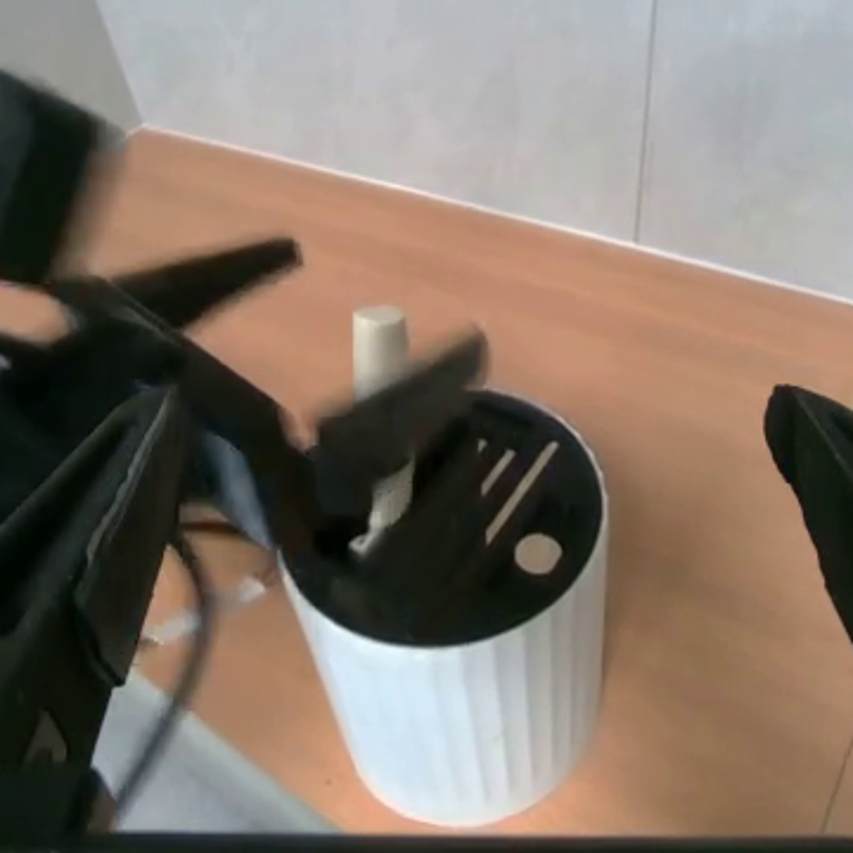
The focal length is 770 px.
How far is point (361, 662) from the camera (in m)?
0.308
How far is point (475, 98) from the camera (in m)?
0.770
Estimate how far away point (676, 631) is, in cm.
48.9
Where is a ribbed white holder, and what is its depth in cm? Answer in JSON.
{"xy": [467, 719], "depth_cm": 31.9}
